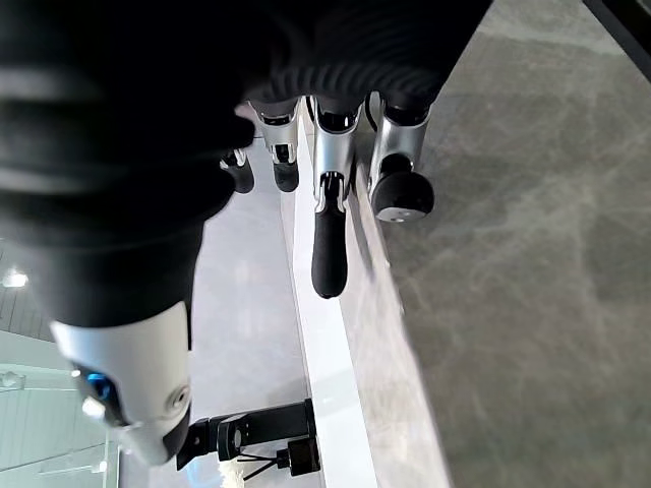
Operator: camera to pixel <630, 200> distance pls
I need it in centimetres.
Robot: ~12.4 cm
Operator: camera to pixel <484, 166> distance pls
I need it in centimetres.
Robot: ~12.2 cm
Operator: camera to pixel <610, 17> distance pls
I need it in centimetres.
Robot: ~17.6 cm
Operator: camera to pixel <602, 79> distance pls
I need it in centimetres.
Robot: ~15.4 cm
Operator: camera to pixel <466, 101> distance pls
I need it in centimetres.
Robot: ~13.5 cm
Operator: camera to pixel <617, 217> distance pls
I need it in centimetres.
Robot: ~12.0 cm
